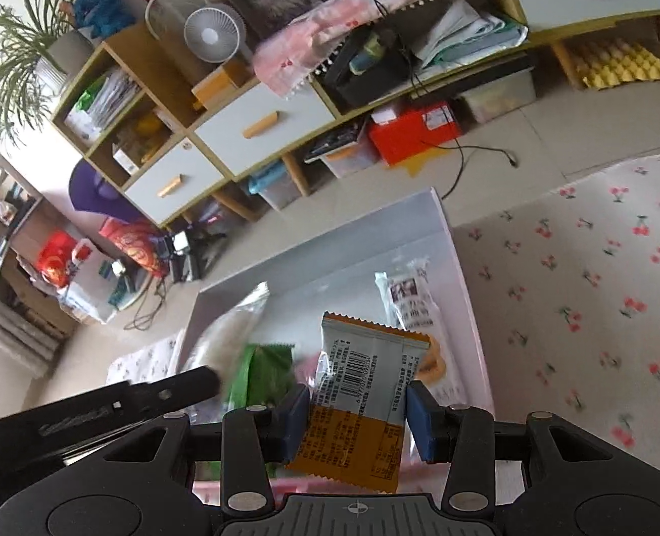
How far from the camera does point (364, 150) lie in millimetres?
1046

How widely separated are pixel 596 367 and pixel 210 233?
1327 mm

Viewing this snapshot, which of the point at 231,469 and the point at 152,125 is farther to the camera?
the point at 152,125

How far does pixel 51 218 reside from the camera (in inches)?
63.72

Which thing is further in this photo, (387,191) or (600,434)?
(387,191)

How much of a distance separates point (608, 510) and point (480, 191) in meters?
0.81

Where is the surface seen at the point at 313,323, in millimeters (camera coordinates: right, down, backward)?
(-15, 47, -320)

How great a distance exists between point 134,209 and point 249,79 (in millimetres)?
710

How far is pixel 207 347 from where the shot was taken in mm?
215

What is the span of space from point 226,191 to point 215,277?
28.8cm

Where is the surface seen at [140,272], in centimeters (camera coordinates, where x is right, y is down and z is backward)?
(-90.5, 0.3, -164.2)

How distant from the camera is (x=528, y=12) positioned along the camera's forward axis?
64.6 centimetres

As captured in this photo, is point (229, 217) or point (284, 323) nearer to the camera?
point (284, 323)

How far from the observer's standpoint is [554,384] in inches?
7.06

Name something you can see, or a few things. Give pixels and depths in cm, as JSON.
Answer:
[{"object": "orange-and-silver packet", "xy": [358, 397], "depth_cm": 12.2}]

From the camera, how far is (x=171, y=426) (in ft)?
0.26

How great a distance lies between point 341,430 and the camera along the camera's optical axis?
0.389ft

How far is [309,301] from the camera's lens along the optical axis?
13.31 inches
